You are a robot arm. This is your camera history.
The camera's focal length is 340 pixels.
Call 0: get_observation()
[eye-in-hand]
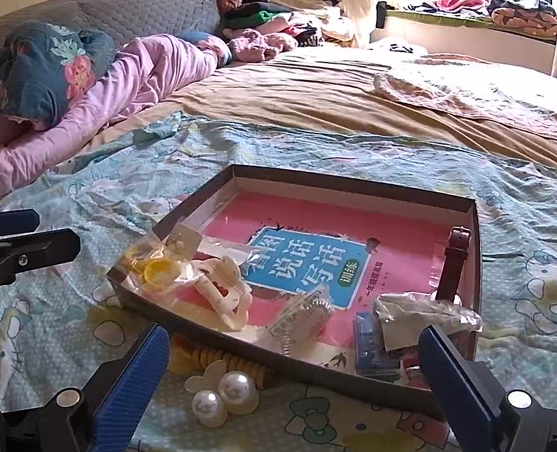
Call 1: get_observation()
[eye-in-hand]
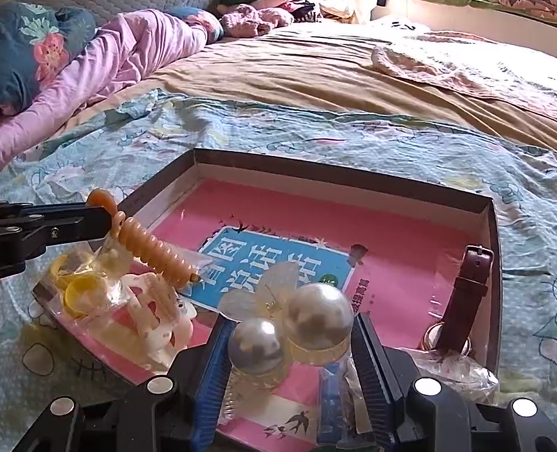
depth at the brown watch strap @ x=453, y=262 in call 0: 8.5 inches
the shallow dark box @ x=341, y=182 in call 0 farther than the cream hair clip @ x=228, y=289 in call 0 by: 4.4 inches
